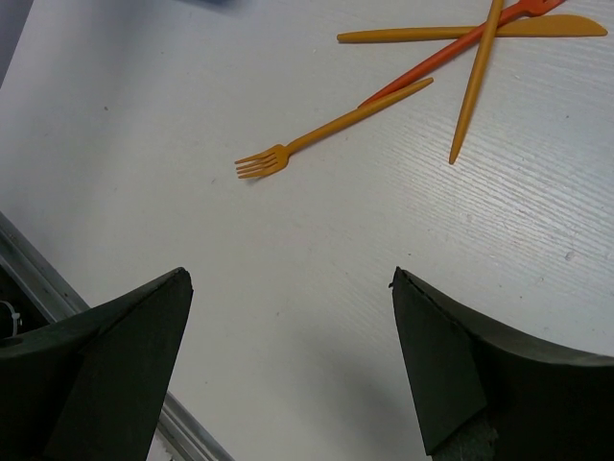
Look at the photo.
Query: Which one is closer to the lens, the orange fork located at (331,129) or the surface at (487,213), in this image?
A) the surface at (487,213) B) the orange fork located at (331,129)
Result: A
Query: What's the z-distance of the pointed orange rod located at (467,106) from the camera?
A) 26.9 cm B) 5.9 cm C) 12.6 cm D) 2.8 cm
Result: A
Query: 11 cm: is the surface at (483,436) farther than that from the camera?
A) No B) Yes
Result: A
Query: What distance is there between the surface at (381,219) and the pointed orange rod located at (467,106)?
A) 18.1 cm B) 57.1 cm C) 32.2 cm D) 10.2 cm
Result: D
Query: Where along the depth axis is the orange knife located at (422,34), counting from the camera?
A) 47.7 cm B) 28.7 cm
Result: B
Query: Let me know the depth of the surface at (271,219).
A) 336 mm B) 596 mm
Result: A
